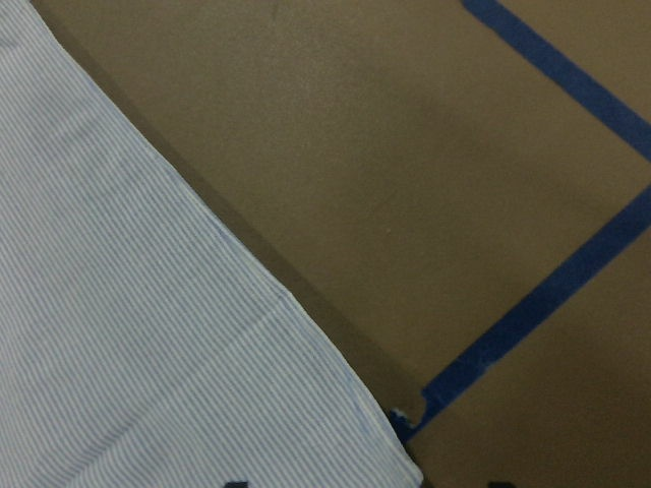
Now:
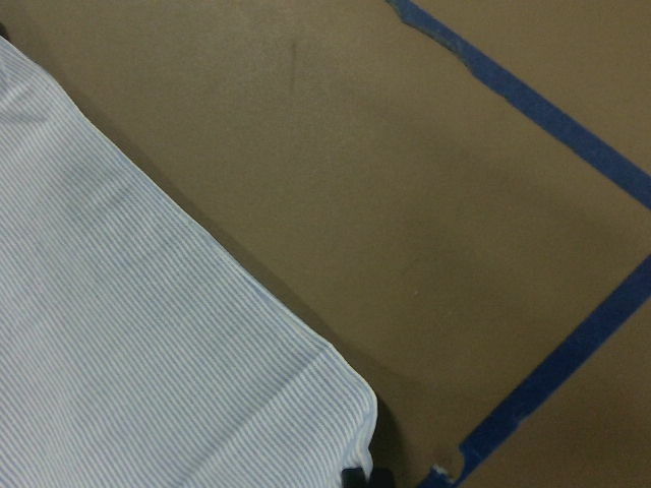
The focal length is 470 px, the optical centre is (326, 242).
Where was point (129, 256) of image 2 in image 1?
[92, 188]
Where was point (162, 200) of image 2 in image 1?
[130, 131]
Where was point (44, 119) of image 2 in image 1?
[16, 44]
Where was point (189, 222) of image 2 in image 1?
[157, 154]
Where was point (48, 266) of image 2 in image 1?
[7, 196]
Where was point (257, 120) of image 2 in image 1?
[234, 51]
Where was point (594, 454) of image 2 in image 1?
[563, 403]
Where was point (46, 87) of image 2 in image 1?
[19, 14]
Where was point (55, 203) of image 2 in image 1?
[19, 132]
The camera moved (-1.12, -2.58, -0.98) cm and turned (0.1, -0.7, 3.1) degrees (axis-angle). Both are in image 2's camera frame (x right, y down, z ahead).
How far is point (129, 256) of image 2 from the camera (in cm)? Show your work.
Same point in image 1: (92, 188)
Lens distortion: small
Corrected for the turn = (92, 188) rotated by (-0.1, 0.7, -3.1) degrees = (97, 202)
Disparity in y = 202 - 256 = -54 px
Pixels from centre = 202 - 242 = -40 px
Depth = (focal length * move down - pixels from centre * move ahead) / disparity = (470 * (-2.58) - (-40) * (-0.98)) / (-54) = (-1212.6 - 39.2) / (-54) = -1251.8 / (-54) = 23.2 cm
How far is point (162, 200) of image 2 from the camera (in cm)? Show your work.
Same point in image 1: (130, 131)
Lens distortion: small
Corrected for the turn = (130, 131) rotated by (-0.1, 0.7, -3.1) degrees = (131, 143)
Disparity in y = 143 - 200 = -57 px
Pixels from centre = 143 - 242 = -99 px
Depth = (focal length * move down - pixels from centre * move ahead) / disparity = (470 * (-2.58) - (-99) * (-0.98)) / (-57) = (-1212.6 - 97.02) / (-57) = -1309.62 / (-57) = 23.0 cm
